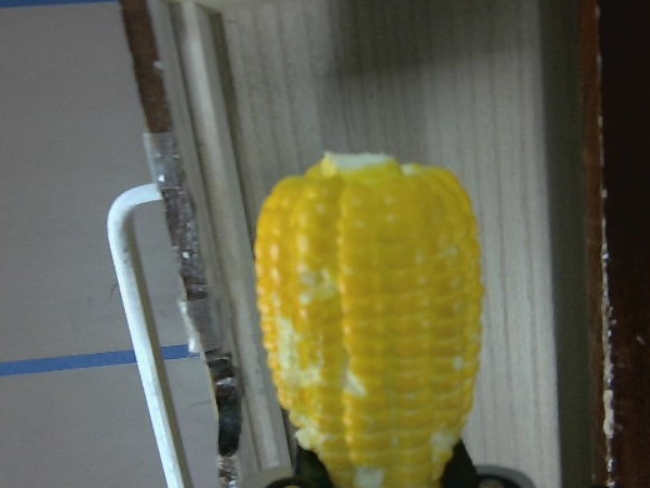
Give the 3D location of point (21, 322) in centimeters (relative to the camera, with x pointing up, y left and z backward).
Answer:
(-5.3, 20.6, -39.7)

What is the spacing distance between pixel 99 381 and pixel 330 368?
34.5cm

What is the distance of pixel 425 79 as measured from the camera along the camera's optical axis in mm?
256

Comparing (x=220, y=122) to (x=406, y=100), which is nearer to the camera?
(x=220, y=122)

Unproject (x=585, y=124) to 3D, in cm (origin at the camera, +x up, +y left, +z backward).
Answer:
(4.0, -8.8, -19.5)

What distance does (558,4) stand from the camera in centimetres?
25.0

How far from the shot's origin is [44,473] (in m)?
0.422

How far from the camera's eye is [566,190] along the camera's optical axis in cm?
27.1

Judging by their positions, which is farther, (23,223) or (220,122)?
(23,223)

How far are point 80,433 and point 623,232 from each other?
38.1 cm

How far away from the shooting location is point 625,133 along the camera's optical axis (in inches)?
7.44

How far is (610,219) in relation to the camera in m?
0.195

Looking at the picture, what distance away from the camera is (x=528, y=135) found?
0.868 ft

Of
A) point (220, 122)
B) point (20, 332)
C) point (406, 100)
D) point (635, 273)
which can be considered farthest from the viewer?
point (20, 332)

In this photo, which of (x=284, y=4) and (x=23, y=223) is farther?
(x=23, y=223)

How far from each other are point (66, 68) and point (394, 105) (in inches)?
8.94

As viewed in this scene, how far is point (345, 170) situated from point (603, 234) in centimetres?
12.0

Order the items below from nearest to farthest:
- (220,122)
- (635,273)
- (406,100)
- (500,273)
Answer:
1. (635,273)
2. (220,122)
3. (406,100)
4. (500,273)

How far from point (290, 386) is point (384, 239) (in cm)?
3.7

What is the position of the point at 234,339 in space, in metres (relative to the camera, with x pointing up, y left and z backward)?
(-0.039, 0.037, -0.235)

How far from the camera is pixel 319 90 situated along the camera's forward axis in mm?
253

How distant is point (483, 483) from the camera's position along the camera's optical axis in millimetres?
113

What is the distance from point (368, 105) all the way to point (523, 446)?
0.192m
